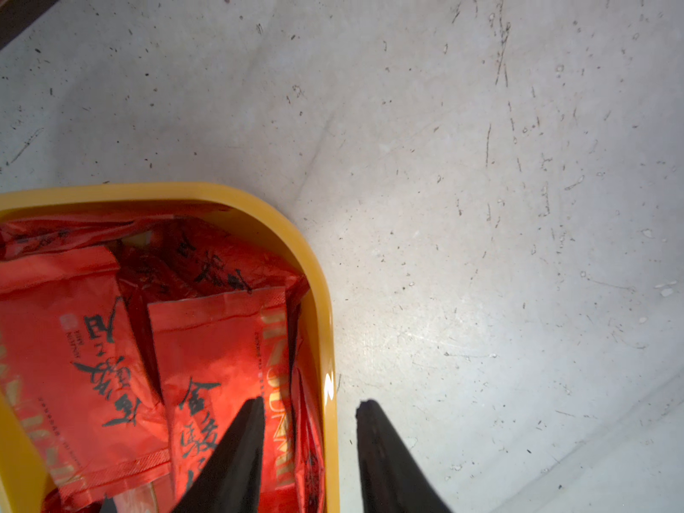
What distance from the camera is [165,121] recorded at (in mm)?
149

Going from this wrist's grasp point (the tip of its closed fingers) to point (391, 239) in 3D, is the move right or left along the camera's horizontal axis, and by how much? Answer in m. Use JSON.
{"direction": "right", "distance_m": 0.037}

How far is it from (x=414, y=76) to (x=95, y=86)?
0.170m

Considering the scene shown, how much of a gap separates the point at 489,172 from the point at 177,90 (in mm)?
172

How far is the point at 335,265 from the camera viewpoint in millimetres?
171

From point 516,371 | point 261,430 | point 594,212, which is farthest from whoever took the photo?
point 516,371

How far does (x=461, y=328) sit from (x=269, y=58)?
0.178 m

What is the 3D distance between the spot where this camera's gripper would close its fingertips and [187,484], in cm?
7.1

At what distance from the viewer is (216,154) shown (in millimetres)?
154

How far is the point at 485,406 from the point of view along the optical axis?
19.6 centimetres

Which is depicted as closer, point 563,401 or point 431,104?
point 431,104

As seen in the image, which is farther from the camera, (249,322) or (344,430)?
(344,430)

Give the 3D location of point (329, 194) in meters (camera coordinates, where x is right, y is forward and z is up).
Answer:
(-0.008, 0.161, 0.032)

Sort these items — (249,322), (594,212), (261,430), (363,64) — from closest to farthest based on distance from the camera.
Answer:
(261,430) < (249,322) < (363,64) < (594,212)

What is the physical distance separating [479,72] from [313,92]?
0.275ft

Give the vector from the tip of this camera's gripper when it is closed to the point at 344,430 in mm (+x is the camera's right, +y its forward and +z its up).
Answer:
(10, 102, -61)

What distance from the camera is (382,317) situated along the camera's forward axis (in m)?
0.179

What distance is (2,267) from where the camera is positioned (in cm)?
9.2

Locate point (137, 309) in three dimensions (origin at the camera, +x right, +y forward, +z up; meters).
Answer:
(-0.087, 0.114, -0.021)

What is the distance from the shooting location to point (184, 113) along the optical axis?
148mm

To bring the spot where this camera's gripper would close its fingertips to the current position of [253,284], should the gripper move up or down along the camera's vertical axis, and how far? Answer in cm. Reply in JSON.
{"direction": "up", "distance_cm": 3.7}

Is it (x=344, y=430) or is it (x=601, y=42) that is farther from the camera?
(x=344, y=430)

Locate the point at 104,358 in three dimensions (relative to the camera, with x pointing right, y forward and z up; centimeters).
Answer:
(-9.3, 10.4, -3.7)

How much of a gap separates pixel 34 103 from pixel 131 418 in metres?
0.169

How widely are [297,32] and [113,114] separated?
0.357 feet

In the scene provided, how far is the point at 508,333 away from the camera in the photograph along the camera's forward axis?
18.4 centimetres

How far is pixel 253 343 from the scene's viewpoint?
0.121 m
